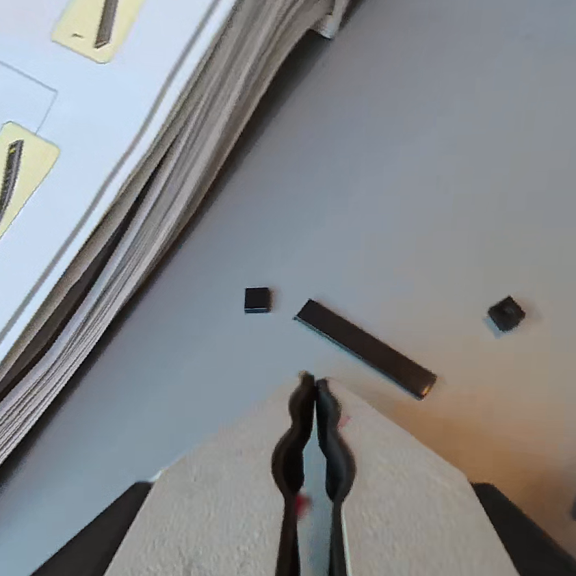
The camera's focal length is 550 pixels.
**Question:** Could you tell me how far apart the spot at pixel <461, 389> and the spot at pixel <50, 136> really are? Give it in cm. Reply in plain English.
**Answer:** Straight line: 14.5 cm.

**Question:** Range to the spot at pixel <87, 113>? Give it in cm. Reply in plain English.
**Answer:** 18.5 cm, roughly.

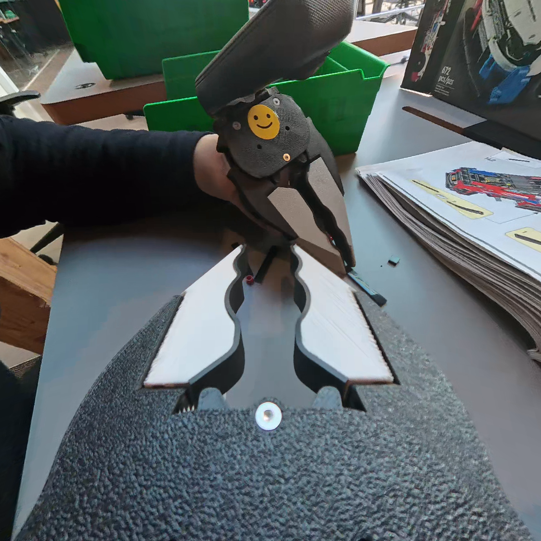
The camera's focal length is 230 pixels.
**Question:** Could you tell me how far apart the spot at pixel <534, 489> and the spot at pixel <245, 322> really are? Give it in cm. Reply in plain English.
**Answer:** Straight line: 19.6 cm.

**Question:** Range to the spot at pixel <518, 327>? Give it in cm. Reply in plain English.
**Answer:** 17.5 cm, roughly.

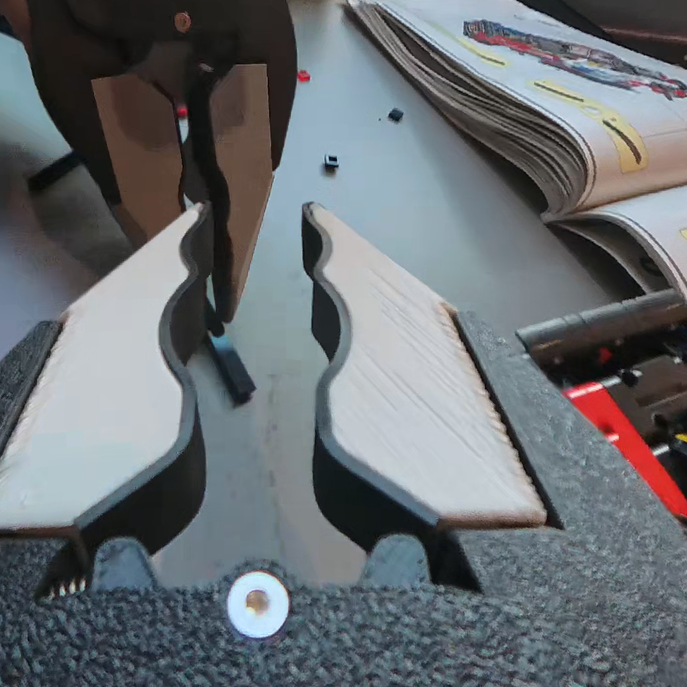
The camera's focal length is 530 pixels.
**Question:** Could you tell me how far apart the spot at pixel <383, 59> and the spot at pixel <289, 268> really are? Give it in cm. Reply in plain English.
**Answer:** Straight line: 22.6 cm.

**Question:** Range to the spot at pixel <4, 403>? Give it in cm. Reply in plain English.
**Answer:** 7.3 cm, roughly.

